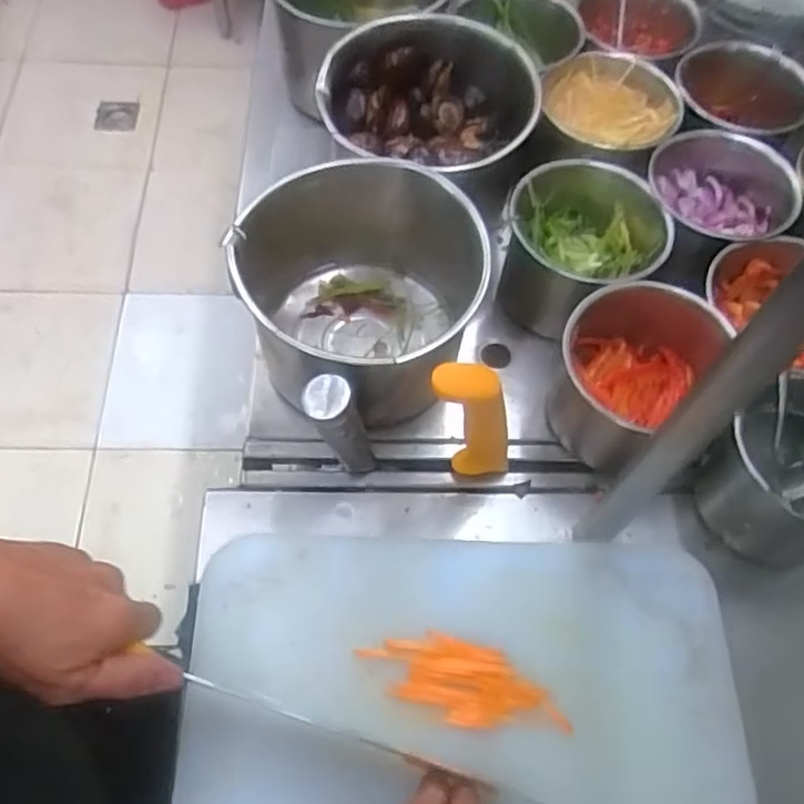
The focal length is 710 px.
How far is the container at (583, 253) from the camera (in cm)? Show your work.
Edges: (556, 160), (555, 340)
Actual size ≈ 14.8 cm
Size in the image = √((556 − 555)² + (340 − 160)²) = 180 px
Distance = focal length × actual size / size in the image = 710 × 14.8 / 180 = 58.4 cm
